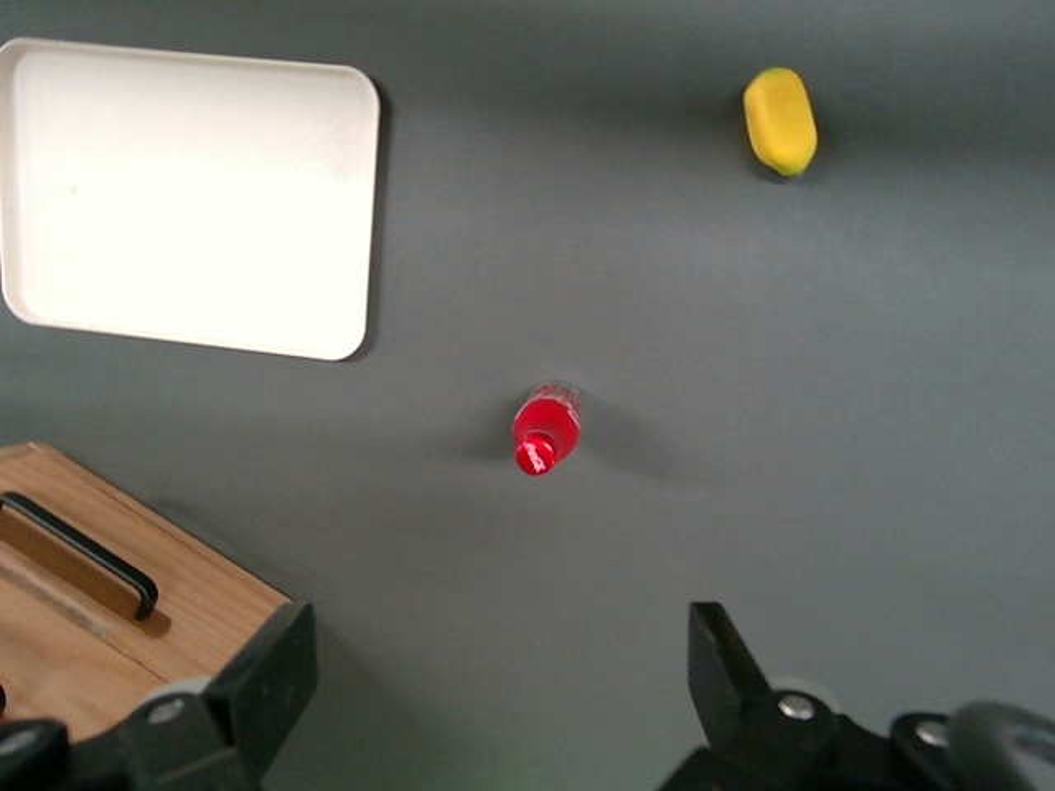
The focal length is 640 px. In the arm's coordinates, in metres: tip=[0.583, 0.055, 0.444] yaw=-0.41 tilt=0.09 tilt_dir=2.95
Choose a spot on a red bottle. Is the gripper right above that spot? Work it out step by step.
Red bottle: pixel (548, 419)
Spot straight below the gripper: (572, 379)
Offset right in the image ≈ -0.012 m
Offset up in the image ≈ -0.013 m
Image right, in the arm's axes = (cos(yaw), sin(yaw)) = (cos(-0.41), sin(-0.41)) = (0.917, -0.399)
Image up, in the arm's axes = (-sin(yaw), cos(yaw)) = (0.399, 0.917)
Move = offset right * image right + offset up * image up = -0.012 * (0.917, -0.399) + (-0.013) * (0.399, 0.917) = (-0.016, -0.007) m
Target = tip + move = (0.583, 0.055) + (-0.016, -0.007) = (0.567, 0.048) m
Length of the move = sqrt((-0.016)^2 + (-0.007)^2) = 0.017 m
Lined up (within 0.02 m)? 0.017 < 0.02, so yes
